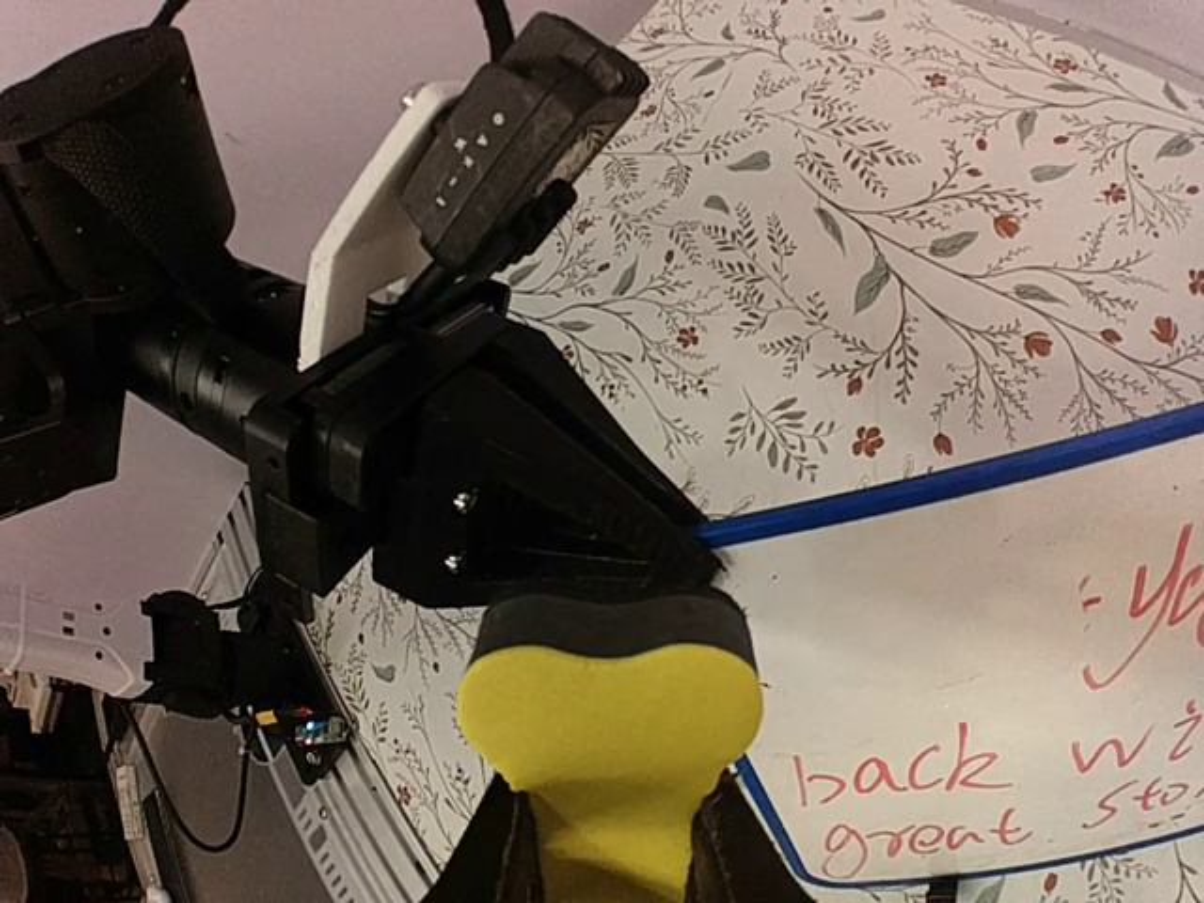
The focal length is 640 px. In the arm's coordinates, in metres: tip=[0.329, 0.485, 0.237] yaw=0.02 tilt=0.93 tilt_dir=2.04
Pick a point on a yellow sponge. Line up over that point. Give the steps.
Yellow sponge: at (612, 713)
Where the gripper would land: (613, 776)
Error right in the image ≈ 0.013 m
Error up in the image ≈ 0.012 m
Image right, in the arm's axes = (cos(yaw), sin(yaw)) = (cos(0.02), sin(0.02)) = (1.000, 0.020)
Image up, in the arm's axes = (-sin(yaw), cos(yaw)) = (-0.020, 1.000)
Move = error right · image right + error up · image up = 0.013 · (1.000, 0.020) + 0.012 · (-0.020, 1.000) = (0.013, 0.012) m
Target = tip + move = (0.329, 0.485) + (0.013, 0.012) = (0.342, 0.497) m
Distance to move = √(0.013² + 0.012²) = 0.018 m
Lined up before the move (within 0.02 m)? 0.018 < 0.02, so yes
